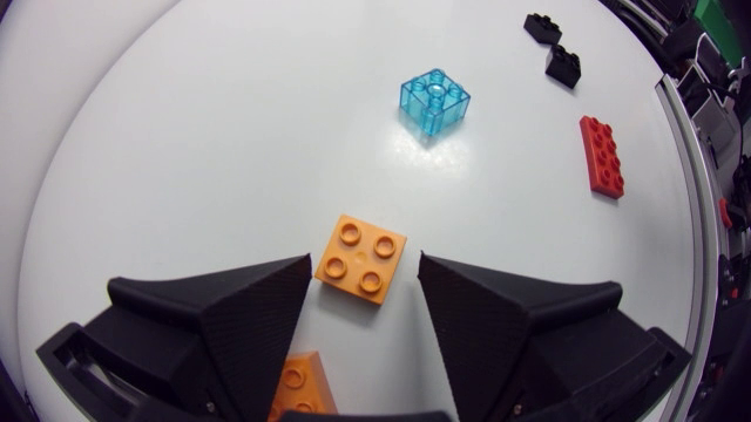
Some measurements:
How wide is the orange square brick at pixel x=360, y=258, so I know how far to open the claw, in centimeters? That'd be about 3.1 cm.
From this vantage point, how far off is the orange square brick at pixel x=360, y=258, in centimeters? The camera is 10.9 cm from the orange square brick at pixel x=360, y=258.
